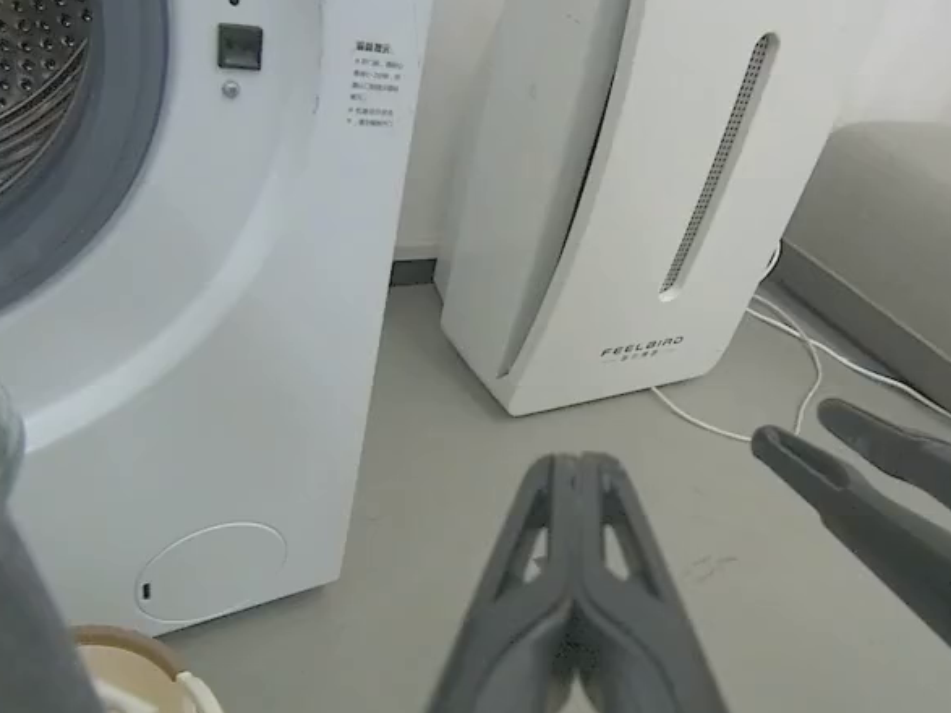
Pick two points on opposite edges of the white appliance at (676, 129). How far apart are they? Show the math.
True size ≈ 39.8 cm
Endpoints: (482, 80), (812, 164)
Size in the image = √((812 − 482)² + (164 − 80)²) = 341 px
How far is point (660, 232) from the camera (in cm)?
90.0
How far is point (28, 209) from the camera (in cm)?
40.3
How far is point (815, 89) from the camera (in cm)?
87.7
